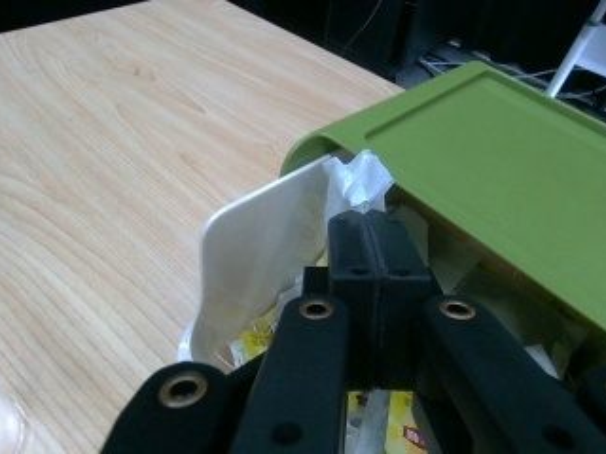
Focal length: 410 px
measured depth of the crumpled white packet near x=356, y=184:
13.0 cm
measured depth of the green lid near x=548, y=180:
15.7 cm
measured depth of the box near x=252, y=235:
15.6 cm
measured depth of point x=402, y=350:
8.1 cm
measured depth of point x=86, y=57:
42.5 cm
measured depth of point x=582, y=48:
139.7 cm
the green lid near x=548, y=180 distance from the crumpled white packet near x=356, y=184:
8.4 cm
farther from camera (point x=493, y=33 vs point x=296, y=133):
Point x=493, y=33
